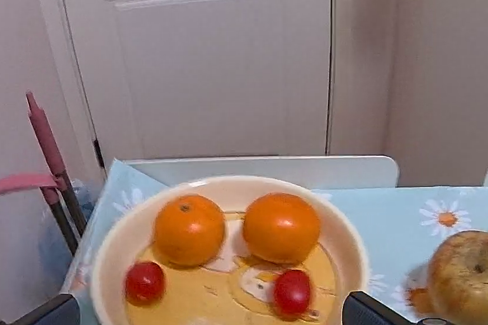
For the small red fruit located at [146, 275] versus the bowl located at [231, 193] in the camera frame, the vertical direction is down.
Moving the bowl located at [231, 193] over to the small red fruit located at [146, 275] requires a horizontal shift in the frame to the left.
